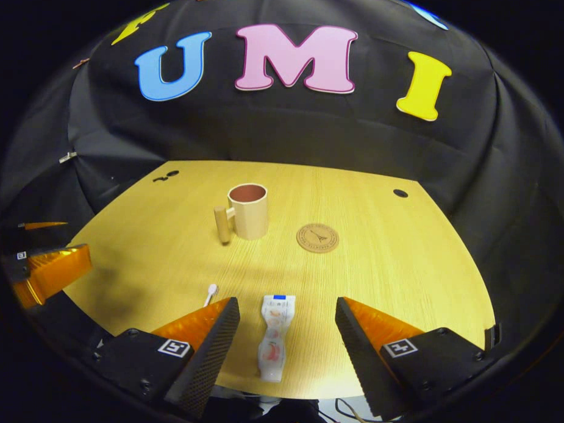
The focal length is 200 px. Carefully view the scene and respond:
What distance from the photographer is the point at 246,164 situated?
73.0cm

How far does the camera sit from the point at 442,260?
30.5 centimetres

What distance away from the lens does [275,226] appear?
16.58 inches

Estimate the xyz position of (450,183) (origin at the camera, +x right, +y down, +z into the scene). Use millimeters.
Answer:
(675, -137, 565)

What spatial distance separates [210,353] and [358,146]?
705mm

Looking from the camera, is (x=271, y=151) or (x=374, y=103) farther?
(x=271, y=151)

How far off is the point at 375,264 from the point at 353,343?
274 millimetres

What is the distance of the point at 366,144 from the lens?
596mm

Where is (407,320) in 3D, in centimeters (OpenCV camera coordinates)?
(19.4, 19.1, 21.2)

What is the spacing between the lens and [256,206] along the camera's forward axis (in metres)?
0.349

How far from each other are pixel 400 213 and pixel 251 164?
0.554 m

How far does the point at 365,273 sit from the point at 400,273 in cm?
7.4

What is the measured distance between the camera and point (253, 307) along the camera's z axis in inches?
10.07

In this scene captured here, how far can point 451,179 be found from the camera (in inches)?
21.91

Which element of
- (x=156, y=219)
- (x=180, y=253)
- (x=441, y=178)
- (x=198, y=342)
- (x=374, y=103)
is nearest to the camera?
(x=198, y=342)

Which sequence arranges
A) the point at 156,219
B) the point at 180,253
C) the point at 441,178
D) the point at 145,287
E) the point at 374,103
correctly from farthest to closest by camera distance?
the point at 441,178 > the point at 374,103 > the point at 156,219 > the point at 180,253 > the point at 145,287

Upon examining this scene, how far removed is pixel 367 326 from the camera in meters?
0.089

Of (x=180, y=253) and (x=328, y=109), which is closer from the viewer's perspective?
(x=180, y=253)

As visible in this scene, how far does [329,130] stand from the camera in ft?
1.921

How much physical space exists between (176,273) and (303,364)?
26.8 cm

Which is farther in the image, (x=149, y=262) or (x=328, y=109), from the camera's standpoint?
(x=328, y=109)

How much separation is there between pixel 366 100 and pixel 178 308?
74.5cm

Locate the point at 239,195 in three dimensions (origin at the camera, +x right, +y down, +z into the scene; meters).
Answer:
(-0.084, -0.036, 0.381)
